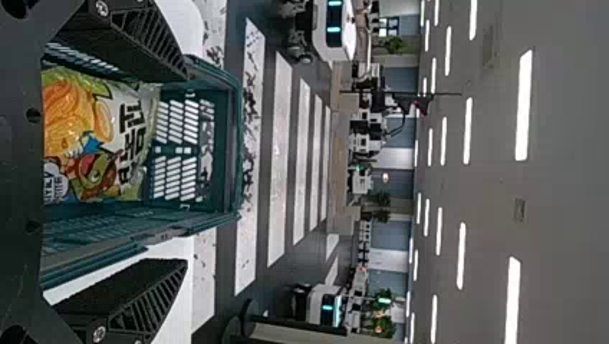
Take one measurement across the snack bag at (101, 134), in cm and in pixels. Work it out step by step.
Actual size ≈ 14.6 cm
Opposite edges: (100, 79), (103, 200)
Apparent size = sqrt((103 - 100)^2 + (200 - 79)^2) = 121 px
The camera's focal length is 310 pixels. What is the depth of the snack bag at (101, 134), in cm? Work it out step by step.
Distance from the camera = focal length * actual size / apparent size = 310 * 14.6 / 121 = 37.4 cm
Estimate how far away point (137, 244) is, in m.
0.283
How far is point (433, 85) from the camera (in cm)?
987.1
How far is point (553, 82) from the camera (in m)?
3.016
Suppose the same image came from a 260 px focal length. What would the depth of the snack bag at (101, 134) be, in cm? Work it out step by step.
Distance from the camera = focal length * actual size / apparent size = 260 * 14.6 / 121 = 31.4 cm
